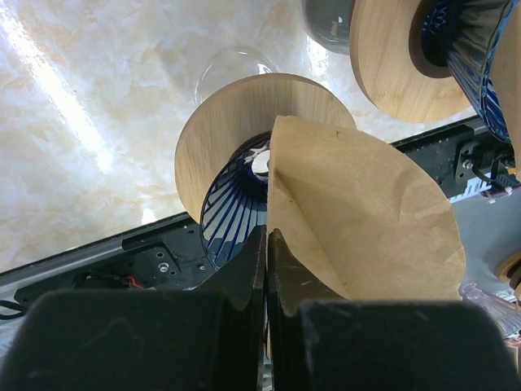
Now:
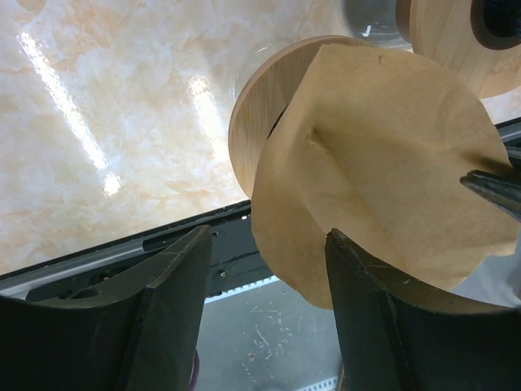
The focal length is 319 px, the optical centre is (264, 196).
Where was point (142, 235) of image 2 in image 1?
[120, 235]
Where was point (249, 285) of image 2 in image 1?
hidden
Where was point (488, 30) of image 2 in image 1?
[429, 60]
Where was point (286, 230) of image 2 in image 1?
hidden
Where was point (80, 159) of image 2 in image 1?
[49, 170]
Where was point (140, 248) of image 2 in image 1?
[120, 247]
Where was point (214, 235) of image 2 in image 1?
[191, 232]
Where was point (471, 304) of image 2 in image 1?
on the gripper
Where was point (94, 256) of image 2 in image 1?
[75, 256]
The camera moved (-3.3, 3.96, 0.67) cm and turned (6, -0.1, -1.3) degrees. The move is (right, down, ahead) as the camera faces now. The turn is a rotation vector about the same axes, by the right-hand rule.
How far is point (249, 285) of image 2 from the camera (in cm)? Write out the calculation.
Match in image 1: hidden, so can't triangulate
Depth by eye ~ 45.5 cm
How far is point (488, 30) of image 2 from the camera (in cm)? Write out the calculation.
Match in image 1: (429, 60)
Lens distortion: small
Without the rotation = (429, 60) rotated by (-6, 0.1, 1.3) degrees = (426, 101)
Disparity in y = 101 - 30 = 71 px
Pixels from centre = 101 - 196 = -95 px
Depth = (focal length * move down - pixels from centre * move ahead) / disparity = (319 * 3.96 - (-95) * 0.67) / 71 = (1263.24 - (-63.65)) / 71 = 1326.89 / 71 = 18.7 cm
